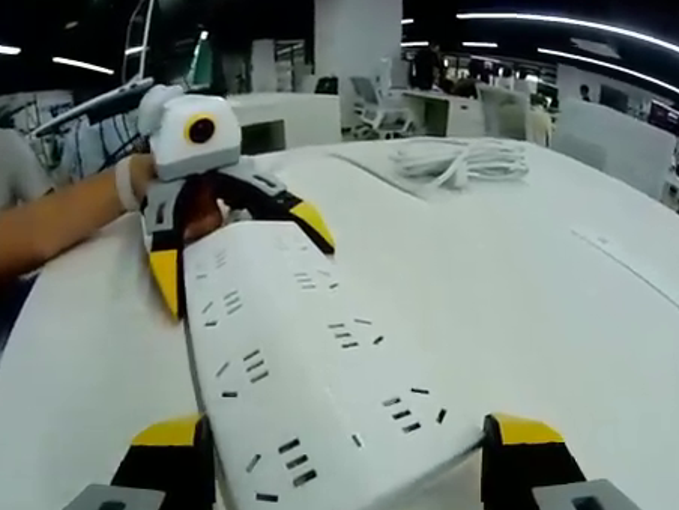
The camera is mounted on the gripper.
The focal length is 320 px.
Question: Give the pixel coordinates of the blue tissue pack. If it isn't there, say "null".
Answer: null

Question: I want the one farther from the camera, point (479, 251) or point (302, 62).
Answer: Point (302, 62).

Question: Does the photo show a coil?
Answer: Yes.

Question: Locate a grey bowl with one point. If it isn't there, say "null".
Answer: null

